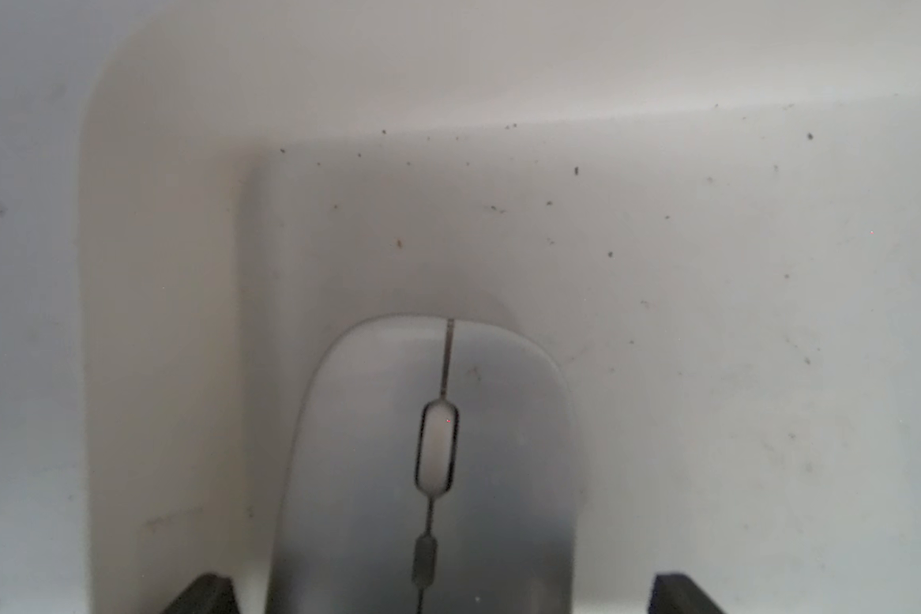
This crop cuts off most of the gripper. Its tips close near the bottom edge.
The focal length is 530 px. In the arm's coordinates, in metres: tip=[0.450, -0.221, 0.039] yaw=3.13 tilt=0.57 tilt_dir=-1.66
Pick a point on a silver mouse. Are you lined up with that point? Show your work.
Silver mouse: pixel (421, 532)
Where the gripper would land: (447, 591)
Gap right in the image ~ -0.005 m
Gap up in the image ~ 0.010 m
Image right, in the arm's axes = (cos(yaw), sin(yaw)) = (cos(3.13), sin(3.13)) = (-1.000, 0.012)
Image up, in the arm's axes = (-sin(yaw), cos(yaw)) = (-0.012, -1.000)
Move = gap right * image right + gap up * image up = -0.005 * (-1.000, 0.012) + 0.010 * (-0.012, -1.000) = (0.005, -0.010) m
New position = tip + move = (0.450, -0.221) + (0.005, -0.010) = (0.455, -0.231) m
Distance to move = sqrt(0.005**2 + (-0.010)**2) = 0.011 m
Lined up (within 0.02 m)? 0.011 < 0.02, so yes
